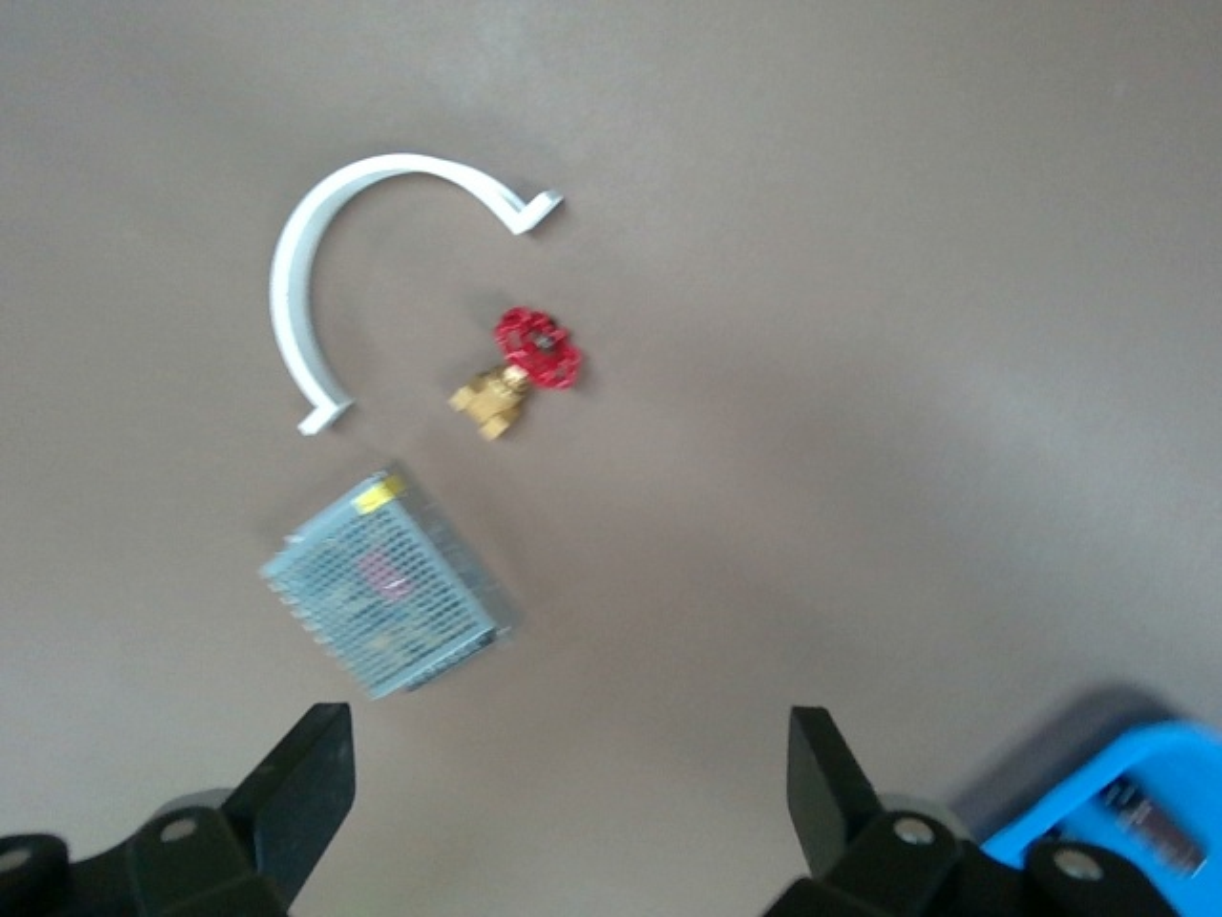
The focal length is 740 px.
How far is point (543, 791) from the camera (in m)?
0.521
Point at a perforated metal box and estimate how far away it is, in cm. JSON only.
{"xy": [375, 574], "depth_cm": 44.8}
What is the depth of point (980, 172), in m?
0.379
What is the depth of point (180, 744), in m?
0.543
